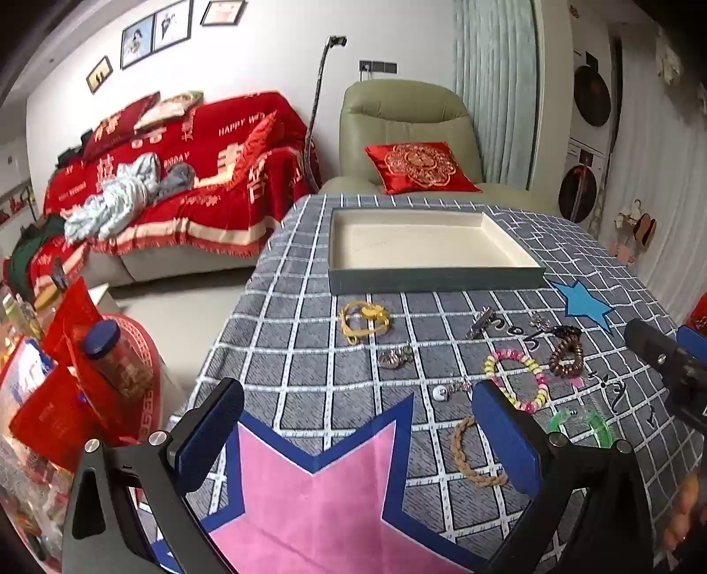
I'm wondering how far pixel (319,121) is from pixel (389,473).
[A] 27 inches
[B] 45 inches
[C] 122 inches
[D] 74 inches
D
Tell me how far into the scene pixel (338,95) sits, measured from the camera.
[A] 55 inches
[B] 101 inches
A
which one closer to camera, pixel (137,331) or pixel (268,281)?
[A] pixel (137,331)
[B] pixel (268,281)
B
How far does pixel (338,95) sit from pixel (137,331)?
[A] 34 inches
[B] 138 inches
[C] 68 inches
[D] 277 inches
C
Pixel (268,281) to pixel (330,163), how far?
[A] 63 inches
[B] 603 inches
[C] 134 inches
[D] 284 inches
A
Has pixel (330,163) got more than 49 inches of space between it and the camera?
[A] No
[B] Yes
B
